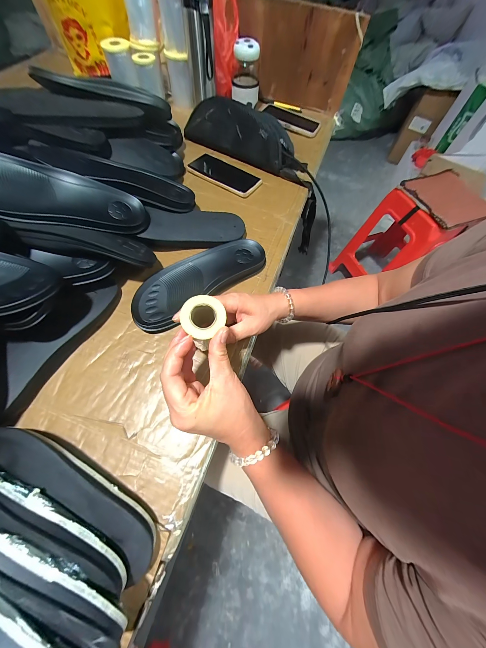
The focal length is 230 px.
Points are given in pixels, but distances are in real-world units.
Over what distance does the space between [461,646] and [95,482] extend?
0.309 meters

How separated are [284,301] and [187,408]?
20.8 cm

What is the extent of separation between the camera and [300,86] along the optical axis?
2.214 feet

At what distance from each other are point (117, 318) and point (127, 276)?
0.076 meters

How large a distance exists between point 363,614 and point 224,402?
225mm

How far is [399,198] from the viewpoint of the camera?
0.942m

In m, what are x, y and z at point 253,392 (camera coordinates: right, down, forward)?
(0.048, 0.324, 1.069)

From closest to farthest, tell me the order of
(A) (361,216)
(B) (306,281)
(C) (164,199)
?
(C) (164,199), (B) (306,281), (A) (361,216)

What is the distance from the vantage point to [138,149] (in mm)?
451

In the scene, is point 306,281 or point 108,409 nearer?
point 108,409

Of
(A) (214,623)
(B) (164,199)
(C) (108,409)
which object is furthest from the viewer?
(A) (214,623)

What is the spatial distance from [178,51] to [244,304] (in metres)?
0.719

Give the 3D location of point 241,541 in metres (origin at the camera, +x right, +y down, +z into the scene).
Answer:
(-0.007, 0.774, 0.809)

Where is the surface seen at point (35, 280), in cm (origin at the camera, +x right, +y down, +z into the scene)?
(-25.7, -5.4, 28.3)

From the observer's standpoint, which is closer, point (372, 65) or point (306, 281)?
point (306, 281)

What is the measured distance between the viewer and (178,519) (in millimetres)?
256

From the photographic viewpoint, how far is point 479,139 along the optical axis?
1278mm

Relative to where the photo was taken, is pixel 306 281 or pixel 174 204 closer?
pixel 174 204

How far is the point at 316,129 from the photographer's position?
62.6 cm

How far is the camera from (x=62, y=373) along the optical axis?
0.317 meters

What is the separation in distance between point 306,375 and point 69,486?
383 mm

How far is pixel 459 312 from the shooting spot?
0.201 m

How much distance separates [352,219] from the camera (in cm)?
162.4
